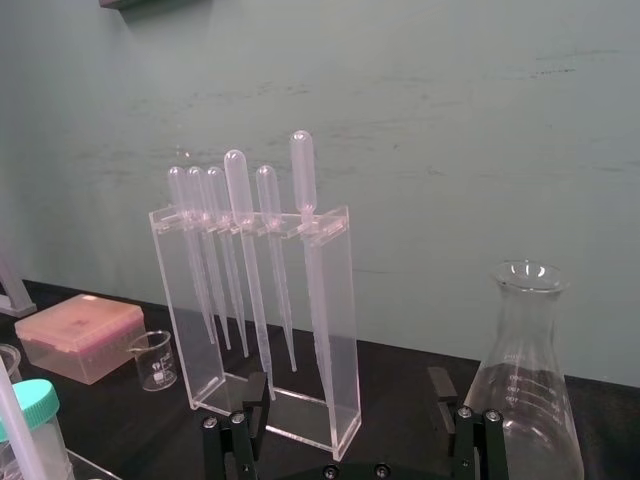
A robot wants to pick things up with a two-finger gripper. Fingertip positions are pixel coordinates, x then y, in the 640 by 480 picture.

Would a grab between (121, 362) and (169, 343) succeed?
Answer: No

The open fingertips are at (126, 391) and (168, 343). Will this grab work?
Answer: Yes

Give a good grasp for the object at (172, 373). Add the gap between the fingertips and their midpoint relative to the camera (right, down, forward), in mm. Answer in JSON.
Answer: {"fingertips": [[125, 376], [186, 355]], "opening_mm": 61, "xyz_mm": [-174, 125, 408]}

